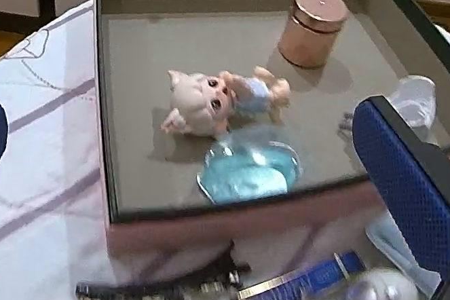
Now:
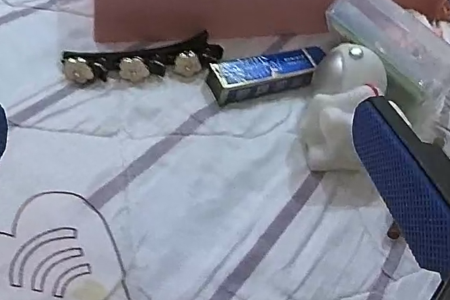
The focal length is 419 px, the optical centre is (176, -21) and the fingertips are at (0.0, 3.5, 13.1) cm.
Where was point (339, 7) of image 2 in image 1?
[379, 225]
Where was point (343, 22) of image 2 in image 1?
[381, 239]
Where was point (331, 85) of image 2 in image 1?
out of view
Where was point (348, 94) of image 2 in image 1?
out of view
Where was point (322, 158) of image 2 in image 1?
out of view
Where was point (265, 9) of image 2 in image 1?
[298, 215]
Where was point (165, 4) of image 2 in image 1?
[187, 231]
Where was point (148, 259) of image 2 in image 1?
out of view
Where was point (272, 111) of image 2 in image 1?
out of view
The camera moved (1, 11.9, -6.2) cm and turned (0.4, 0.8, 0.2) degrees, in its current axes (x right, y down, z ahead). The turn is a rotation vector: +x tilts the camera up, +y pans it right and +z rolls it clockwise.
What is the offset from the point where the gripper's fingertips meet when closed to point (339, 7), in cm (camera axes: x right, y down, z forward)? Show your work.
In image 1: (379, 225)
Lens distortion: too large to triangulate
Depth ~ 23.7 cm
Right of the camera ~ 9.8 cm
Down from the camera ~ 1.7 cm
Offset = (right, down, depth) - fingertips = (9.8, 1.7, 23.7) - (0.0, 3.5, 13.1) = (9.8, -1.8, 10.6) cm
Between the fingers? no
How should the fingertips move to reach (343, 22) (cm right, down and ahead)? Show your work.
In image 1: (381, 239)
Lens distortion: too large to triangulate
Depth ~ 23.2 cm
Right of the camera ~ 9.8 cm
Down from the camera ~ 2.5 cm
Offset = (right, down, depth) - fingertips = (9.8, 2.5, 23.2) - (0.0, 3.5, 13.1) = (9.8, -1.0, 10.1) cm
Between the fingers? no
